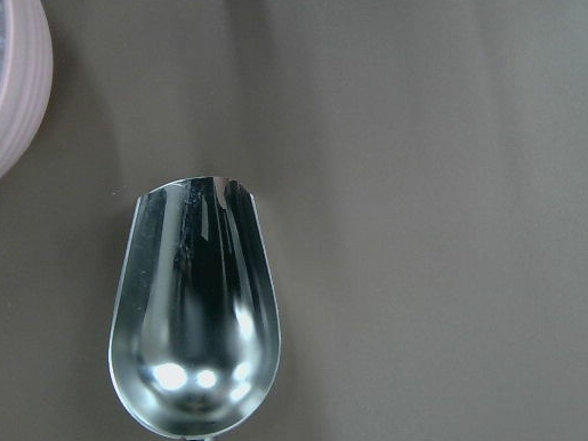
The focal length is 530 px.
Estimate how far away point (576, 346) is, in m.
0.329
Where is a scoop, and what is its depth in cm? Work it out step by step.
Position in the image: (195, 318)
Opposite edges: (111, 327), (280, 327)
Size in the image = 280 - 111 = 169 px
True size ~ 9.7 cm
Depth = focal length * true size / size in the image = 530 * 9.7 / 169 = 30.4 cm
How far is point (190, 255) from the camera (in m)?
0.312
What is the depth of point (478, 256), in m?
0.331
